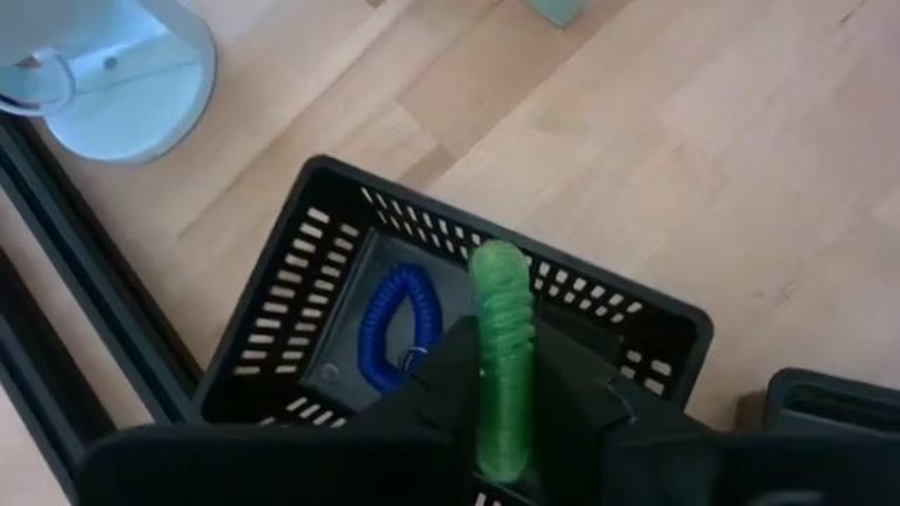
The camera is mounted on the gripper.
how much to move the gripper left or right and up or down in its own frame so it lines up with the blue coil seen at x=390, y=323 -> Left 4.0 cm; down 4.5 cm
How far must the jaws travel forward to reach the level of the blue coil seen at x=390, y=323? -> 9.0 cm
